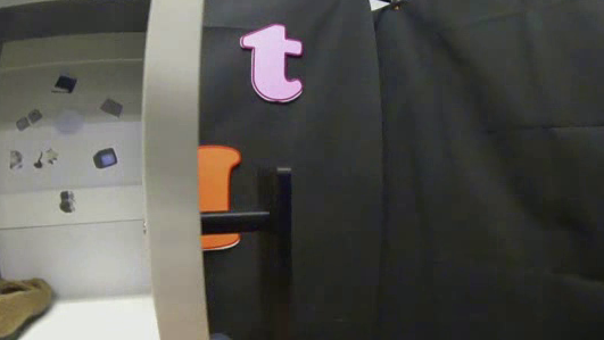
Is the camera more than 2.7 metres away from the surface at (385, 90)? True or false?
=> false
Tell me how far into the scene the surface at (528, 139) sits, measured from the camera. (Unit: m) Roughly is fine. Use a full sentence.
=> Looking through the camera, the surface at (528, 139) is about 0.76 metres away.
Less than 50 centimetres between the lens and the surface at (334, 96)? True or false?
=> false
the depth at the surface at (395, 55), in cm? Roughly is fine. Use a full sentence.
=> From where the picture was taken, the surface at (395, 55) is about 114 centimetres away.
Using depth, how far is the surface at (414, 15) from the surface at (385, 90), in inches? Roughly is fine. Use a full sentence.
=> Measured in 3D, the distance from the surface at (414, 15) to the surface at (385, 90) is 12 inches.
